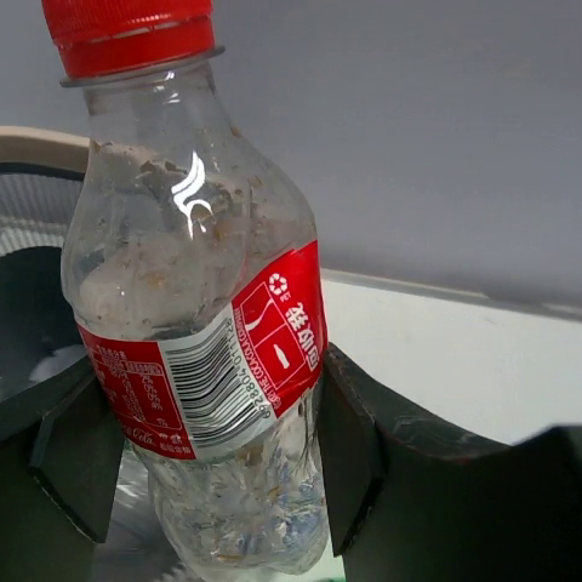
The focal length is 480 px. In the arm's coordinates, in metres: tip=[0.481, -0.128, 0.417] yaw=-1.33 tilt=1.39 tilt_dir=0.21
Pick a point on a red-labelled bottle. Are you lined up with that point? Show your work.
Red-labelled bottle: at (192, 267)
Spot straight below the gripper: (223, 349)
Offset right in the picture ≈ -0.016 m
Offset up in the picture ≈ -0.004 m
Picture right, in the arm's axes = (cos(yaw), sin(yaw)) = (cos(-1.33), sin(-1.33)) = (0.238, -0.971)
Picture up, in the arm's axes = (-sin(yaw), cos(yaw)) = (0.971, 0.238)
Move = offset right × picture right + offset up × picture up = -0.016 × (0.238, -0.971) + (-0.004) × (0.971, 0.238) = (-0.008, 0.015) m
Goal = tip + move = (0.481, -0.128) + (-0.008, 0.015) = (0.473, -0.113) m
Length of the move = √((-0.008)² + 0.015²) = 0.017 m
Lined up (within 0.02 m)? 0.017 < 0.02, so yes
